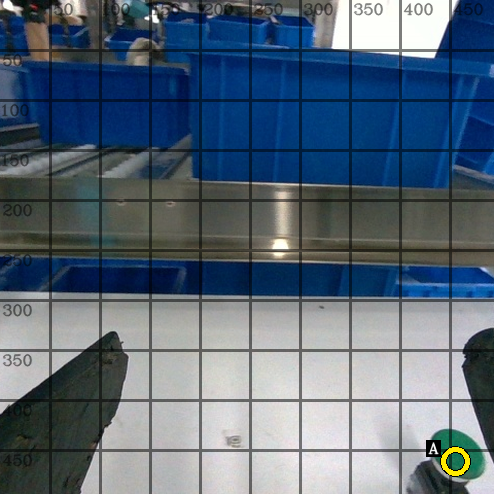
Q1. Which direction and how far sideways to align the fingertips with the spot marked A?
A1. Right by 13.0 cm

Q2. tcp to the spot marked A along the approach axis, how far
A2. 10.7 cm

